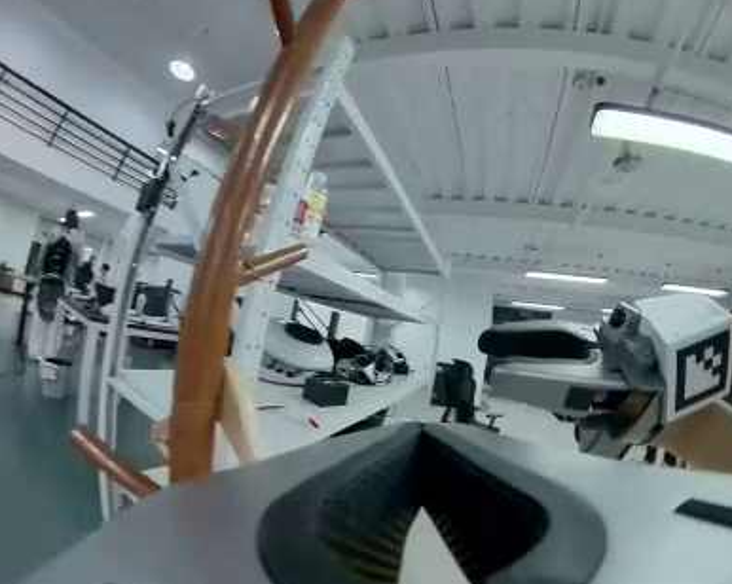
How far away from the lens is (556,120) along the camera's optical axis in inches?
62.42

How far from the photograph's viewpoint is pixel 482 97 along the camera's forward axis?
165.1 centimetres

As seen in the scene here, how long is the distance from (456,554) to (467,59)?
69.88 inches

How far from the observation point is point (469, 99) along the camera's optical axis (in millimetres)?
1706

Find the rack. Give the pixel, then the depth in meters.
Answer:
[243,228], 0.185 meters

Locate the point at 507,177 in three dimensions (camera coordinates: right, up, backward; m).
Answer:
(1.361, 1.152, -2.485)

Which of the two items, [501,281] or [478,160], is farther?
[501,281]

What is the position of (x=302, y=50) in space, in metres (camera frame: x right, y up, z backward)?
(-0.062, 0.203, -0.204)

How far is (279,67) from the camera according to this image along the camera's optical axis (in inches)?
7.93

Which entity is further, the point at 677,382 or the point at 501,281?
the point at 501,281

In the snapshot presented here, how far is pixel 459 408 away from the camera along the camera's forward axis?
2.698 m

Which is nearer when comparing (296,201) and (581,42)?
(296,201)

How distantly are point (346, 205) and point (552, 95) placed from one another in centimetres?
155.5

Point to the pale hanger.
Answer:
(439, 567)

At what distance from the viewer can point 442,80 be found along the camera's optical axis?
1.607m

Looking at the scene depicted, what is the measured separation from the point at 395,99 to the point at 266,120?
7.151 ft

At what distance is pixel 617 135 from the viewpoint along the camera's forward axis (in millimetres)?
1122

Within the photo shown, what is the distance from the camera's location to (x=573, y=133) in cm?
163.8

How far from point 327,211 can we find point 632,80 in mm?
1997
